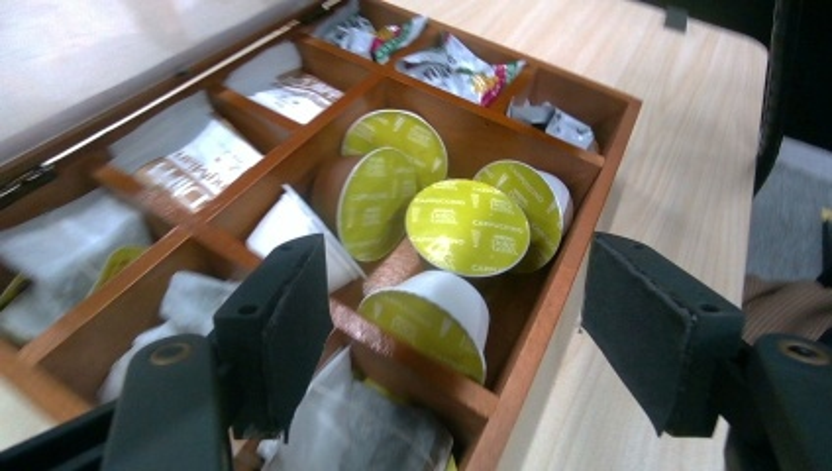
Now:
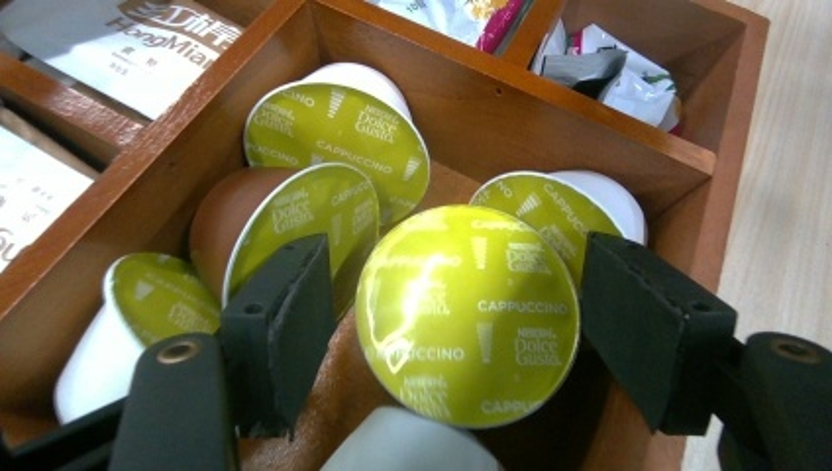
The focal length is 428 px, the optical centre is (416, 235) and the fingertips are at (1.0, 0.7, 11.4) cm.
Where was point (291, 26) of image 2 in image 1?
[373, 88]
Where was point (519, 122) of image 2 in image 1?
[498, 142]
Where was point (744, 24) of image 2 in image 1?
[628, 102]
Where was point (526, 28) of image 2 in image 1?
[504, 96]
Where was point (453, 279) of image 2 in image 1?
[459, 210]
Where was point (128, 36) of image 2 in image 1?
[282, 90]
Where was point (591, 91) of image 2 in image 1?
[540, 127]
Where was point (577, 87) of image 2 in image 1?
[532, 125]
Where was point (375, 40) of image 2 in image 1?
[419, 97]
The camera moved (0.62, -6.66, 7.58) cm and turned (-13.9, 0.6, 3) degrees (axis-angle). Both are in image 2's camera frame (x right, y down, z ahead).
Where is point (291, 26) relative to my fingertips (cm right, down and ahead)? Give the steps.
Same point in image 1: (373, 88)
Lens distortion: small
Corrected for the turn = (373, 88) rotated by (13.9, -0.6, -3) degrees = (351, -39)
Parallax in y = -39 - 26 = -65 px
Pixels from centre = -39 - 235 = -274 px
Depth = (focal length * move down - pixels from centre * move ahead) / parallax = (428 * (-6.66) - (-274) * 7.58) / (-65) = (-2850.48 - (-2076.92)) / (-65) = -773.56 / (-65) = 11.9 cm
Right of the camera = (x - centre x) * depth / focal length = (291 - 416) * 11.9 / 428 = -3.5 cm
Down from the camera = (y - centre y) * depth / focal length = (26 - 235) * 11.9 / 428 = -5.8 cm
Offset = (right, down, depth) - fingertips = (-3.5, -5.8, 11.9) - (1.0, 0.7, 11.4) = (-4.5, -6.5, 0.5) cm
Is that point where the fingertips would close? no
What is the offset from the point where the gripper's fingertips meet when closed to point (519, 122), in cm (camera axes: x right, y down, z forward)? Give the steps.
Same point in image 1: (498, 142)
Lens distortion: small
Corrected for the turn = (498, 142) rotated by (13.9, -0.6, -3) degrees = (492, 21)
Parallax in y = 21 - 122 = -101 px
Pixels from centre = 21 - 235 = -214 px
Depth = (focal length * move down - pixels from centre * move ahead) / parallax = (428 * (-6.66) - (-214) * 7.58) / (-101) = (-2850.48 - (-1622.12)) / (-101) = -1228.36 / (-101) = 12.2 cm
Right of the camera = (x - centre x) * depth / focal length = (519 - 416) * 12.2 / 428 = 2.9 cm
Down from the camera = (y - centre y) * depth / focal length = (122 - 235) * 12.2 / 428 = -3.2 cm
Offset = (right, down, depth) - fingertips = (2.9, -3.2, 12.2) - (1.0, 0.7, 11.4) = (1.9, -3.9, 0.8) cm
Is that point where the fingertips would close? no
